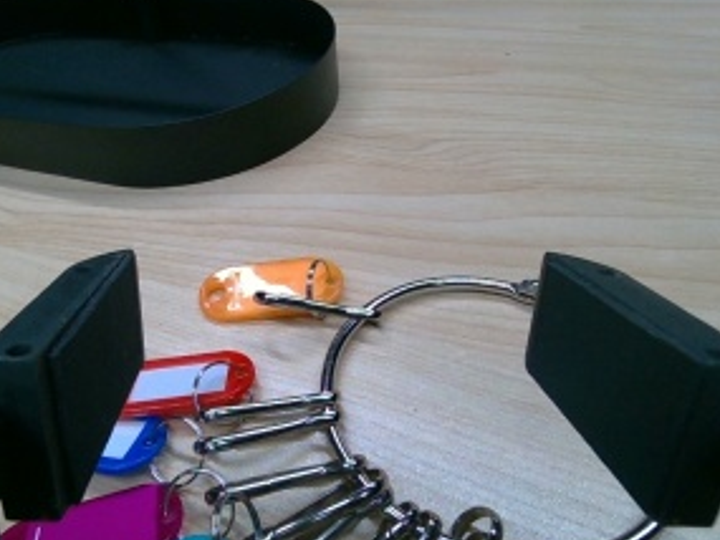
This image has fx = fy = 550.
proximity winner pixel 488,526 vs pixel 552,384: pixel 552,384
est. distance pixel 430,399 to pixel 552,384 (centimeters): 5.8
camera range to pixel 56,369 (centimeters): 6.3
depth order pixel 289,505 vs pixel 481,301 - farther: pixel 481,301
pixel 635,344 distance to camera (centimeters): 7.9
